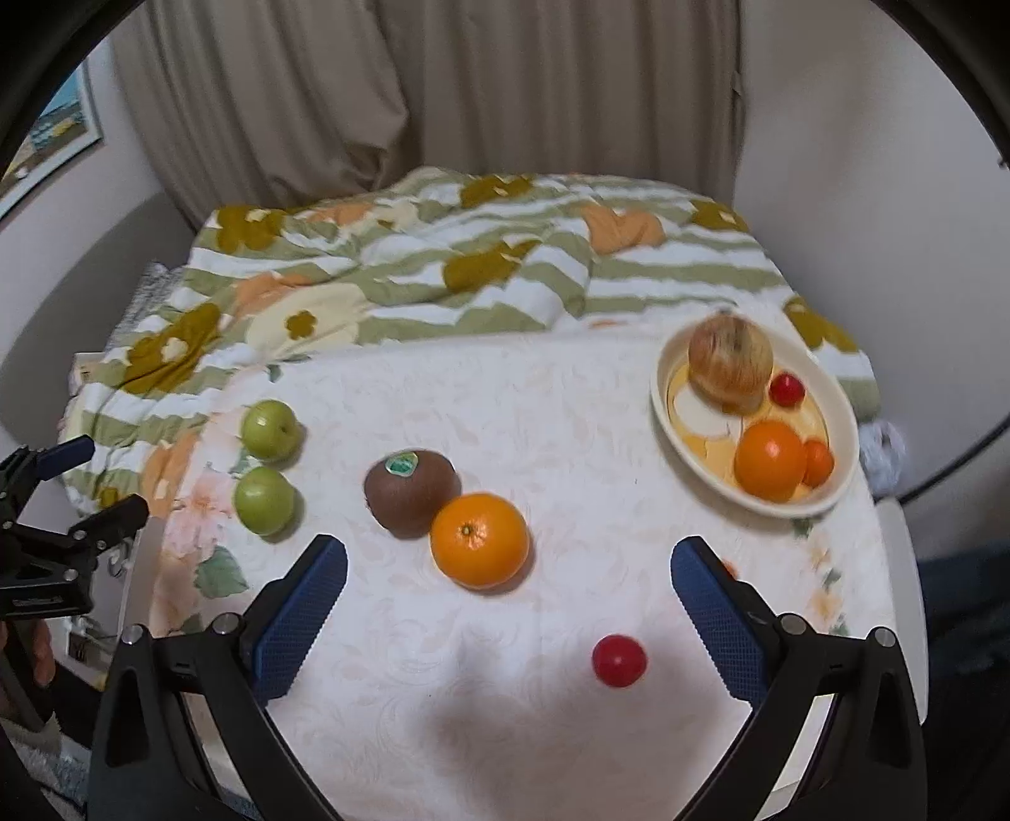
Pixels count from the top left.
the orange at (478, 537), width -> 57 millimetres
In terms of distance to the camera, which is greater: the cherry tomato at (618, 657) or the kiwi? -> the kiwi
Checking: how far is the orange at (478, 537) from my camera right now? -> 208 millimetres
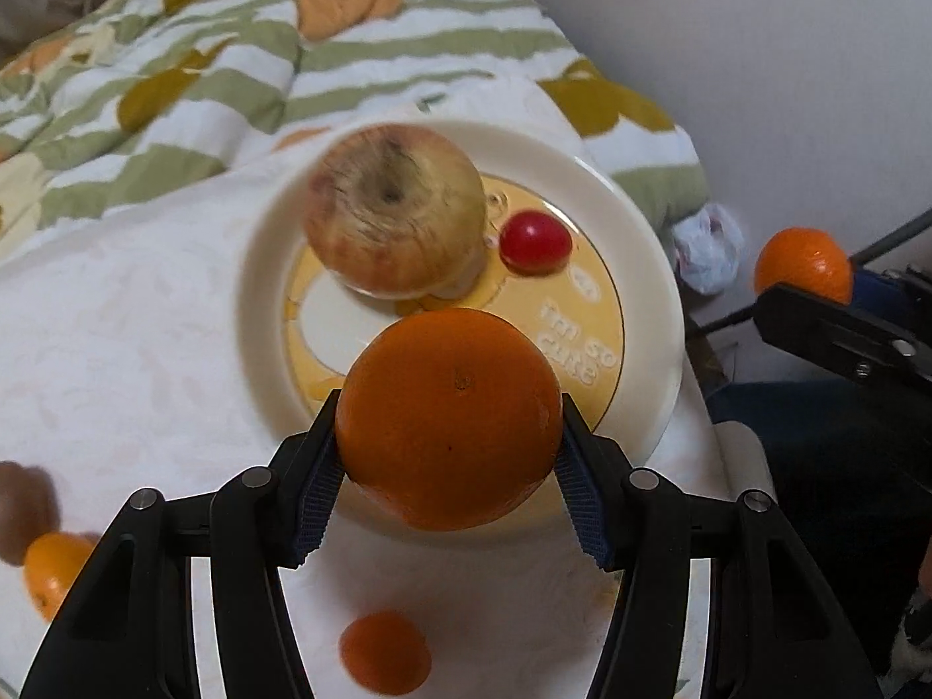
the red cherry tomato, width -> 35 millimetres
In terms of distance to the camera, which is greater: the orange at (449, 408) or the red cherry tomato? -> the red cherry tomato
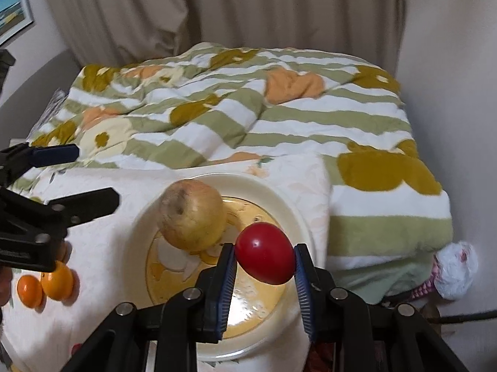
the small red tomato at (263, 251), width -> 34 millimetres
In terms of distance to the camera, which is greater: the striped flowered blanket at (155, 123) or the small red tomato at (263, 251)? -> the striped flowered blanket
